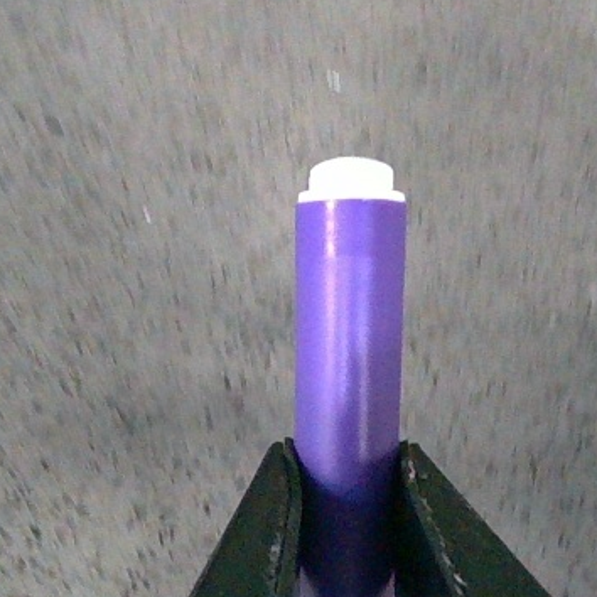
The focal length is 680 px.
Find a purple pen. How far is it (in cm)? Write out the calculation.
Pixel: (351, 209)
Opposite edges: (293, 439), (396, 442)
Apparent size = √((396 − 293)² + (442 − 439)²) = 103 px
Real size ≈ 1.4 cm
Distance = focal length × real size ÷ apparent size = 680 × 1.4 ÷ 103 = 9.2 cm
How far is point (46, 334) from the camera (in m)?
0.155
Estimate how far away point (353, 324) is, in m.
0.089
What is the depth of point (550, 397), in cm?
17.2
